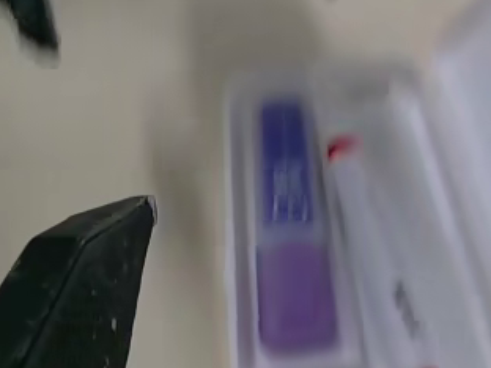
**Planning a pinch grasp on the purple highlighter: how wide is it? Tell me briefly.**
Probably around 2.5 cm.

**I'm wondering how far the purple highlighter at <298, 313> is from the red marker at <381, 285>. Tell me briefly.**
Roughly 3.8 cm.

